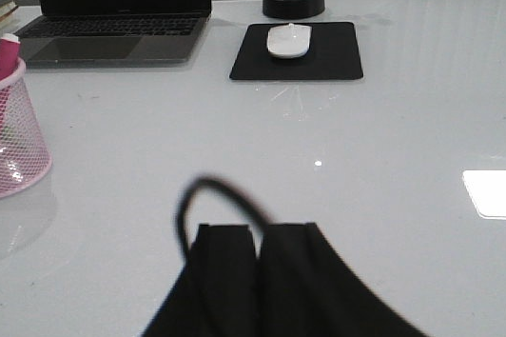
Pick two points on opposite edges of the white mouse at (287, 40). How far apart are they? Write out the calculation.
Real size ≈ 5.8 cm
Opposite edges: (267, 38), (308, 43)
Size in the image = √((308 - 267)² + (43 - 38)²) = 41 px
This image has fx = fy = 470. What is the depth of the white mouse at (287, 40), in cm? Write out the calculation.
Distance from the camera = focal length × real size / size in the image = 470 × 5.8 / 41 = 66.5 cm
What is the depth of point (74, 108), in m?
0.539
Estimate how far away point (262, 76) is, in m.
0.579
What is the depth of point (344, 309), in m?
0.076
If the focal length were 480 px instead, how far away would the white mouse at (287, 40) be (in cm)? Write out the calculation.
Distance from the camera = focal length × real size / size in the image = 480 × 5.8 / 41 = 67.9 cm
